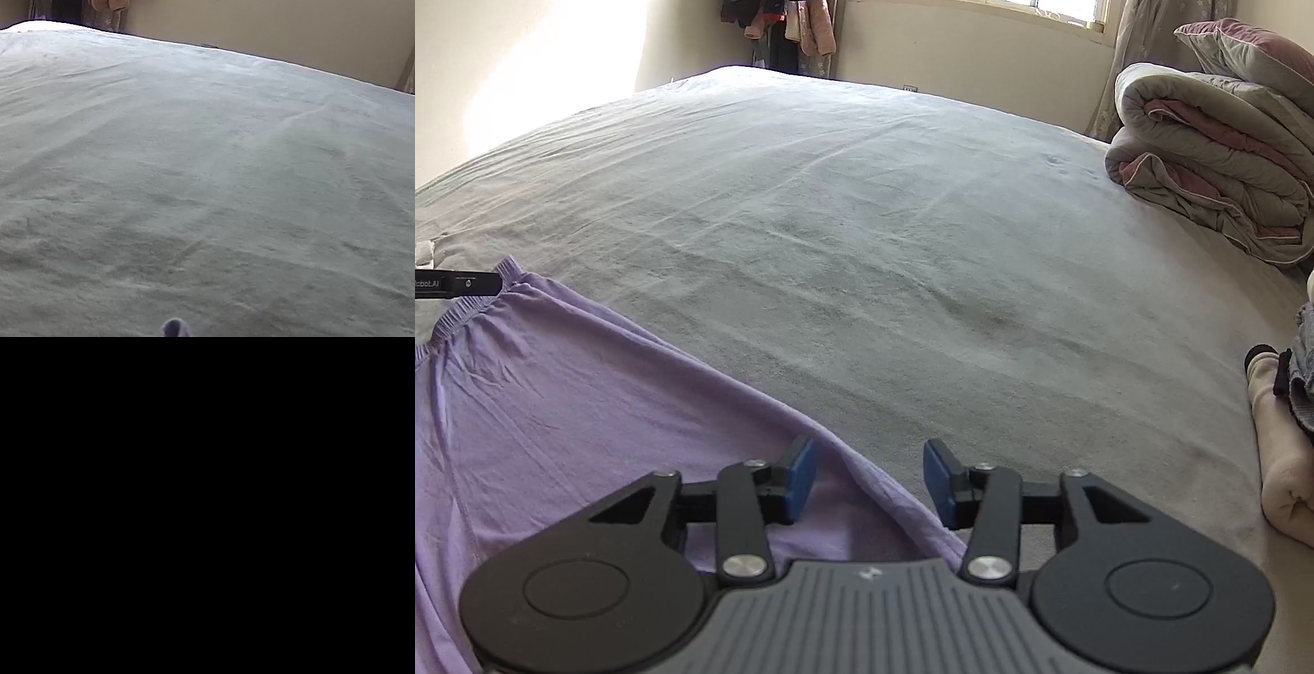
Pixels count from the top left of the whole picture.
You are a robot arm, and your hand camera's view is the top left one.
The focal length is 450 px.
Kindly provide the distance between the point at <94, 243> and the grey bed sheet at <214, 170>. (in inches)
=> Roughly 6.8 in.
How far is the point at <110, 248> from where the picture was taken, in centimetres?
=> Roughly 27.8 cm.
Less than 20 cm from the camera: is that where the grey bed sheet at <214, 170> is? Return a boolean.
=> False
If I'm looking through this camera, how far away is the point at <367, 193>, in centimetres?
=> Roughly 43.9 cm.
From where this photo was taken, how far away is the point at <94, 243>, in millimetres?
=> Roughly 281 mm.
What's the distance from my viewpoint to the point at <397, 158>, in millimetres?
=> Roughly 588 mm.
